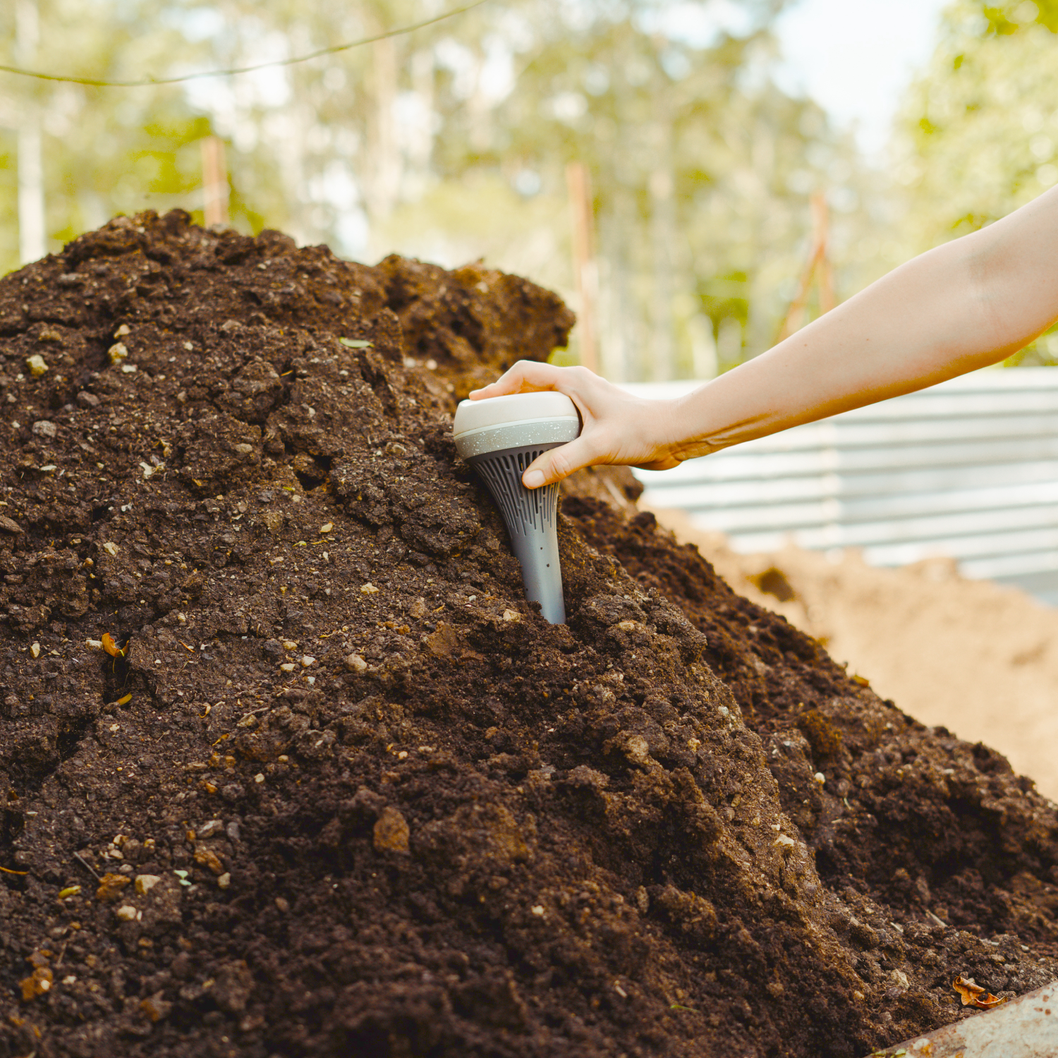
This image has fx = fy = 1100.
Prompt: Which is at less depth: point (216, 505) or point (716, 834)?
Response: Point (716, 834)

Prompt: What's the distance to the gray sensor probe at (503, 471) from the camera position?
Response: 86.7 cm

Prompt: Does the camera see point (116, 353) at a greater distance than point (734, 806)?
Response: Yes

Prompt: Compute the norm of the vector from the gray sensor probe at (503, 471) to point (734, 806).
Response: 30.8 cm

